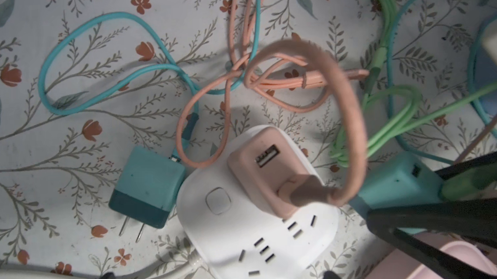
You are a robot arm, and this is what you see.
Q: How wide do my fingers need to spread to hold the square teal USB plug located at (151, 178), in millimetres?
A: 40 mm
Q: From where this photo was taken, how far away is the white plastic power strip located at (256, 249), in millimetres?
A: 150 mm
